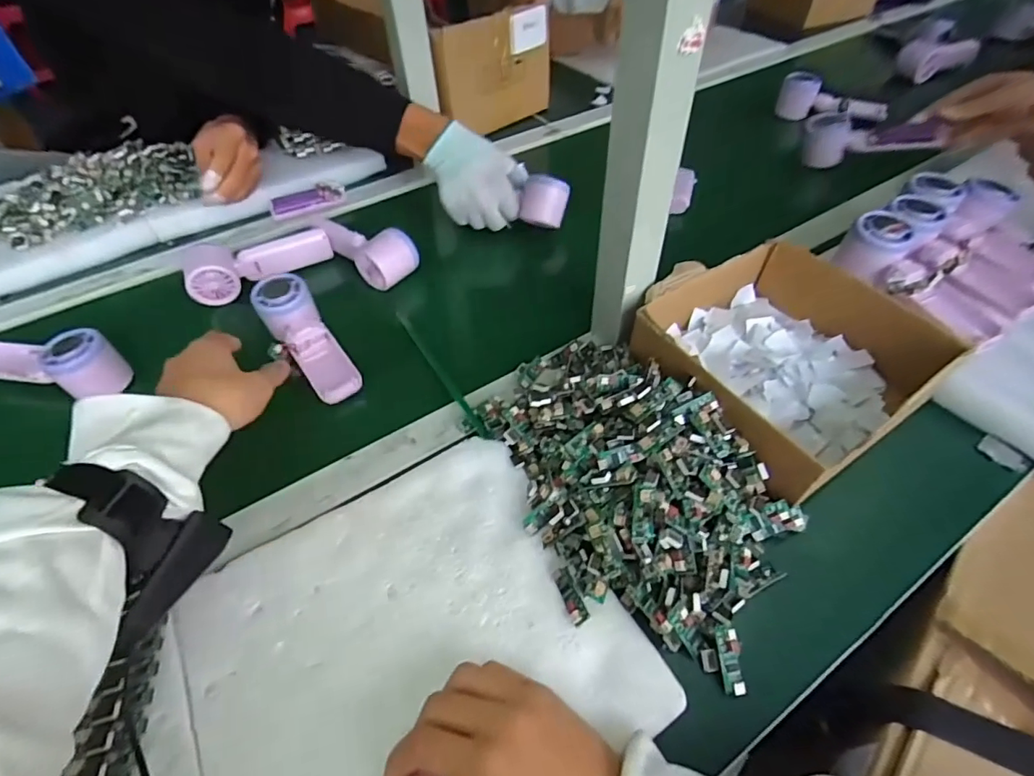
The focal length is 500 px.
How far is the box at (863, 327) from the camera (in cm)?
45.3
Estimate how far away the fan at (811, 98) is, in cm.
79.8
